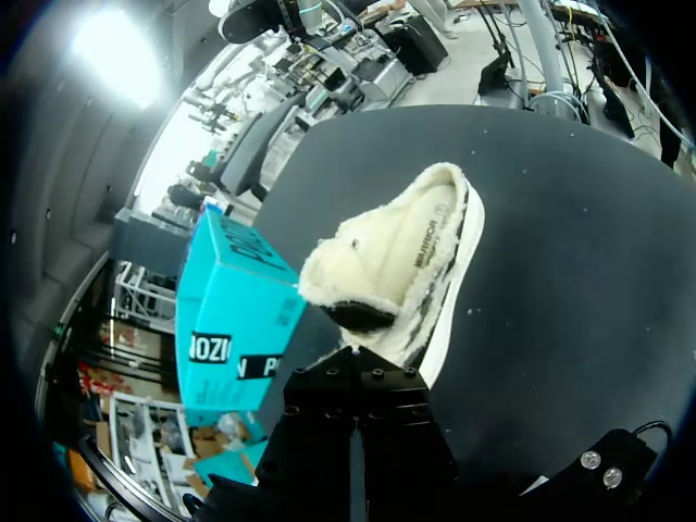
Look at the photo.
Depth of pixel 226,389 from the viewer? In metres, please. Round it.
The camera is 0.30 metres from pixel 226,389.
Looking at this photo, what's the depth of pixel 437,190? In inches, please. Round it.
It's 9 inches away.
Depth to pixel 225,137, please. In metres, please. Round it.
Roughly 2.95 metres.
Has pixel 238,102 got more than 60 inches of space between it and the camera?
yep
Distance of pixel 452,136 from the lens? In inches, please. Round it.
Pixel 452,136 sits about 10 inches away.
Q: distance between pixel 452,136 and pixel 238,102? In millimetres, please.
I get 5204 millimetres.
